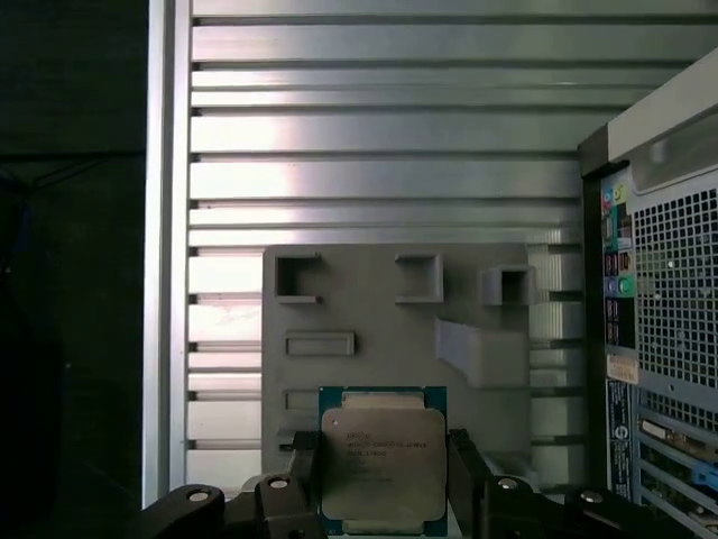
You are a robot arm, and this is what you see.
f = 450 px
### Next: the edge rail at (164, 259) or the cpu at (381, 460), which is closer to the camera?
The cpu is closer to the camera.

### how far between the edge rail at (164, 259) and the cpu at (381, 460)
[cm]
Just about 29.0 centimetres.

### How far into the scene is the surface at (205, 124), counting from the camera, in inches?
Roughly 14.9 inches.

